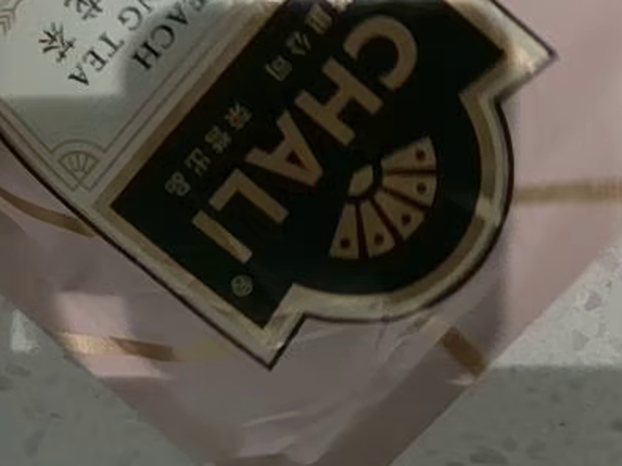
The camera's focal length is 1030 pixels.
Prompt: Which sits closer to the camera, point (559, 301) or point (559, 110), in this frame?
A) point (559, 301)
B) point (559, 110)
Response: B

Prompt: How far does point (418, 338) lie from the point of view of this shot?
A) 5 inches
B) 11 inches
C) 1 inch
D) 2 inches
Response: A

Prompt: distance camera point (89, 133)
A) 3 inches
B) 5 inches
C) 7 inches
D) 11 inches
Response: B

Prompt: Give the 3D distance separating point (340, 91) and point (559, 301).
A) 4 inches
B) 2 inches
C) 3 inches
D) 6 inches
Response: B

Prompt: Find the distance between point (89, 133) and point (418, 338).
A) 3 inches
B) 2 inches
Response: B

